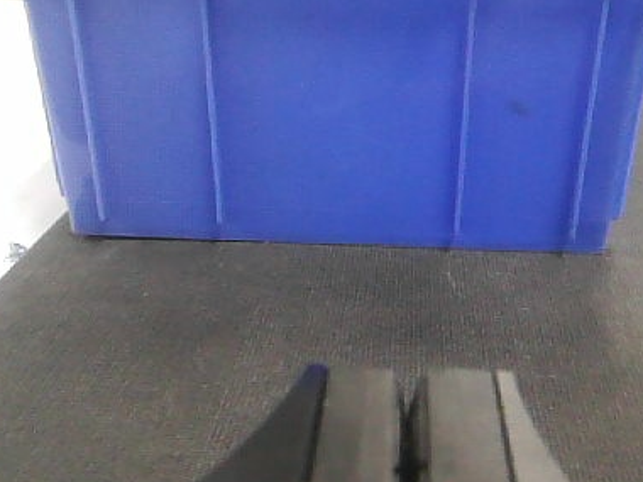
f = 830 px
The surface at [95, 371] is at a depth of 37.4 centimetres.
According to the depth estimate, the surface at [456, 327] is 40.5 centimetres from the camera.
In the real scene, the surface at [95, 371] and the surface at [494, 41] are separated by 25.1 centimetres, point to point.
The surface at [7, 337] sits 40.2 centimetres from the camera.
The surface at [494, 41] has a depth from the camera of 42.8 centimetres.
